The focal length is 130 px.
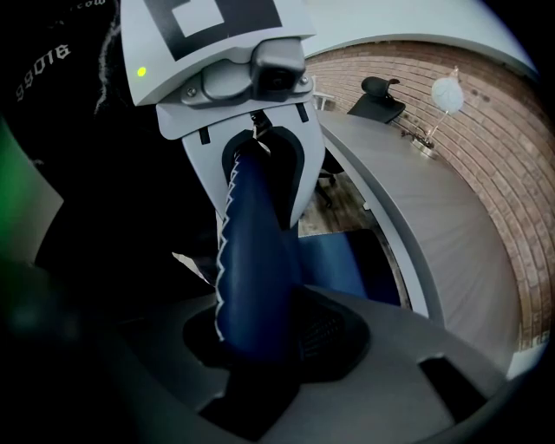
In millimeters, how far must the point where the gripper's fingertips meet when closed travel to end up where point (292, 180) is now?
88

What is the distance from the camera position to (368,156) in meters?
0.230

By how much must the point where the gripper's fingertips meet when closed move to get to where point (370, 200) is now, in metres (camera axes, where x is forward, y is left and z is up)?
(0.111, -0.186, 0.089)

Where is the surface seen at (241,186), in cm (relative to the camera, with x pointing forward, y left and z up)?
(8.6, 2.4, 2.3)

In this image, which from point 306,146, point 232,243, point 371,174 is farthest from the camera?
point 371,174

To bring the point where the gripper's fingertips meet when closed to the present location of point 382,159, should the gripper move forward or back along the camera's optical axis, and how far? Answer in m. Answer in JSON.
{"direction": "forward", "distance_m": 0.125}

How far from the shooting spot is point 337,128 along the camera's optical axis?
1.051 ft

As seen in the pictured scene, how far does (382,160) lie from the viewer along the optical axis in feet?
0.740

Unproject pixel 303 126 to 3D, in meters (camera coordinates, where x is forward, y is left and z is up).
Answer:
(0.084, -0.020, 0.069)

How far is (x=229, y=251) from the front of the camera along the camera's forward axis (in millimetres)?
61

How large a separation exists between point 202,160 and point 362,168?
0.260m

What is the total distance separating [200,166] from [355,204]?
1335 mm

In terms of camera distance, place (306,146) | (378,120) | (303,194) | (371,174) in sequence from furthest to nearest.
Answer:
(378,120) → (371,174) → (303,194) → (306,146)

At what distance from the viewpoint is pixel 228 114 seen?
7.0 cm

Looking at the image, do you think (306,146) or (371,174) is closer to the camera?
(306,146)

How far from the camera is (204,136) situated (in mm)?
75

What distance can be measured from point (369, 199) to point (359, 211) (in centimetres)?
105.5

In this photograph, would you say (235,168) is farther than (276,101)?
Yes

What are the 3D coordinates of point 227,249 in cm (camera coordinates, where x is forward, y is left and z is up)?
(6.1, 2.4, -1.5)

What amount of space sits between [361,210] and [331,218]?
350mm

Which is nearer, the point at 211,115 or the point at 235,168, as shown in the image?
the point at 211,115

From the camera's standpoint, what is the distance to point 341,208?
1.105 m

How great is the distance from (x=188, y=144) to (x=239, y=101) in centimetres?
4.5

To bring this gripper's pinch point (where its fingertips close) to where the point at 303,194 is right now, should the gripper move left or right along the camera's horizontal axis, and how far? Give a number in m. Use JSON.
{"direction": "right", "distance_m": 0.031}

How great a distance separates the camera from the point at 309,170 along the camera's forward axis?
4.01 inches

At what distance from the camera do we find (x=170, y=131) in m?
0.063

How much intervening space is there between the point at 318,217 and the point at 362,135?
779mm
